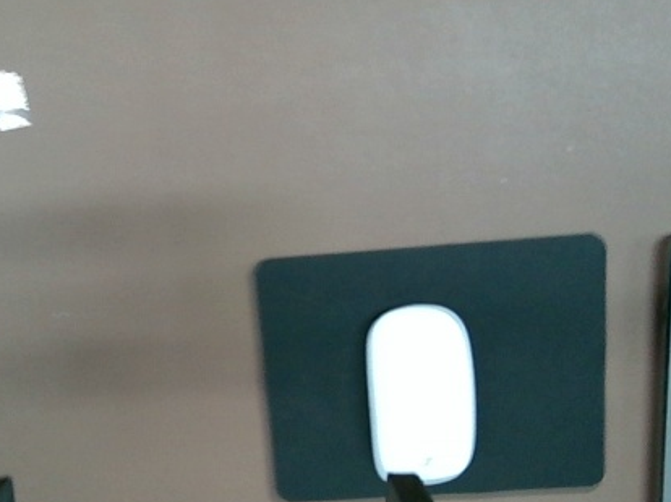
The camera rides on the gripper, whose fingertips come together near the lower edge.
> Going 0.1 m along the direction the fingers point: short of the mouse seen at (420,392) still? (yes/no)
Yes.
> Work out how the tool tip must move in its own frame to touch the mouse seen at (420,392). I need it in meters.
Right by 0.115 m, then down by 0.042 m, then forward by 0.206 m.
